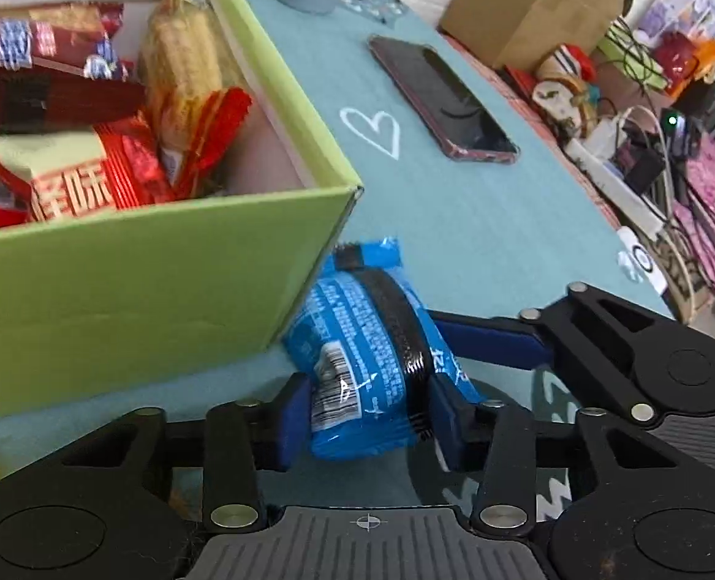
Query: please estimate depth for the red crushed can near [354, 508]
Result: I can't see the red crushed can here.
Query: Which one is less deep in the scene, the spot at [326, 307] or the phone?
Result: That's the spot at [326, 307].
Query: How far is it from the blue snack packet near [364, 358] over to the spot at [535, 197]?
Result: About 23.8 cm, straight-line.
